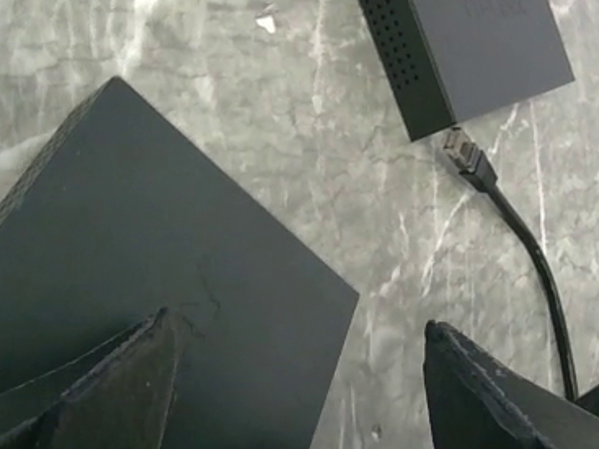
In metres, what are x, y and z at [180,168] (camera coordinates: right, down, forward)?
(-0.031, -0.014, 0.168)

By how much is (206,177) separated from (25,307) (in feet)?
0.197

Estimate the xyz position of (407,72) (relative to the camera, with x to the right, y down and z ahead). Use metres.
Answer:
(0.048, -0.066, 0.282)

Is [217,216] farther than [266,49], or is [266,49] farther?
[266,49]

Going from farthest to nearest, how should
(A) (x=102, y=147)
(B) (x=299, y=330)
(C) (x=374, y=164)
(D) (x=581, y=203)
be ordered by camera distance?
(D) (x=581, y=203), (C) (x=374, y=164), (B) (x=299, y=330), (A) (x=102, y=147)

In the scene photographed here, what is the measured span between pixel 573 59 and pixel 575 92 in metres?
0.030

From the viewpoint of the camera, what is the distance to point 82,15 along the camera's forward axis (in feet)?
0.621

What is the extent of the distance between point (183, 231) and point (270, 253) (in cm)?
2.9

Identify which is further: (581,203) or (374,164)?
(581,203)

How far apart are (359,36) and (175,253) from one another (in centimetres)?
16.2

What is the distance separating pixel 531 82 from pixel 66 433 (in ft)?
1.026

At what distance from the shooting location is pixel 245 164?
0.219m

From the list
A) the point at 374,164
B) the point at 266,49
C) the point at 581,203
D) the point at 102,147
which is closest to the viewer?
the point at 102,147

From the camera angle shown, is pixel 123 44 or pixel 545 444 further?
pixel 123 44

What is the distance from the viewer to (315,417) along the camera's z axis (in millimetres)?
180

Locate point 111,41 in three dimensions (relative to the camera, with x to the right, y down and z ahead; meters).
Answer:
(-0.056, -0.054, 0.194)

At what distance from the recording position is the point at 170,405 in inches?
5.83

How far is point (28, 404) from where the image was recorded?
0.092m

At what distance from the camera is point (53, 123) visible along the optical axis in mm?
175

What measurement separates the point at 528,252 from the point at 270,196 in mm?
185

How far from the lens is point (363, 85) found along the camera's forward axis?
27.6 cm

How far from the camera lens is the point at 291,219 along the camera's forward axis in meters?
0.228

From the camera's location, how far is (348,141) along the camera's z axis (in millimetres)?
260
